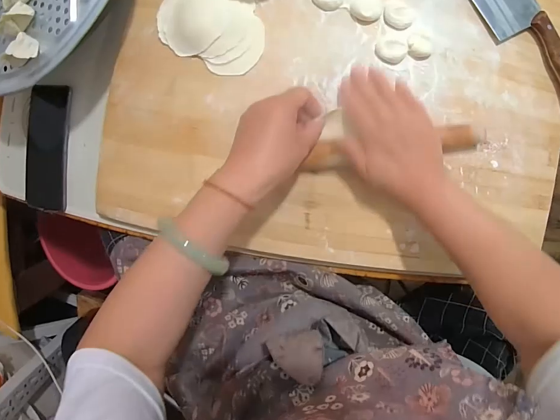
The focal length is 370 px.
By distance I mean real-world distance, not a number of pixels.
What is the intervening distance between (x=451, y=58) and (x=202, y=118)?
300mm

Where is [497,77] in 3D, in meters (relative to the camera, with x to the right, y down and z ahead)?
(0.263, -0.160, 0.380)

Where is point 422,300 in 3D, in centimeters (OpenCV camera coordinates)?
(18.3, 12.5, 46.4)

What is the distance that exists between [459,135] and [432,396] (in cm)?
28.0

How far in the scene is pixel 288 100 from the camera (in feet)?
1.113

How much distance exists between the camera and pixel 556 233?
3.178 ft

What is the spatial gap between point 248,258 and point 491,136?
33.1 centimetres

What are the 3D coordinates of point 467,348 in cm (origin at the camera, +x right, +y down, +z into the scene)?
(22.9, 18.7, 41.5)

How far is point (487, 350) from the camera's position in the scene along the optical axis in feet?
1.348

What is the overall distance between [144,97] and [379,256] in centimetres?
33.5

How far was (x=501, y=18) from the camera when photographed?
36.2 cm

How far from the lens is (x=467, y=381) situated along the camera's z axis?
0.217 m

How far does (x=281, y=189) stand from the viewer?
1.362 ft

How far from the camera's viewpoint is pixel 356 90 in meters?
0.372

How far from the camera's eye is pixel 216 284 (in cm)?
46.2

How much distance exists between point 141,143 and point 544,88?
0.515m

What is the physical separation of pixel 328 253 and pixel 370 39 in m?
0.252

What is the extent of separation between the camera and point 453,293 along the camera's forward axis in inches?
17.57
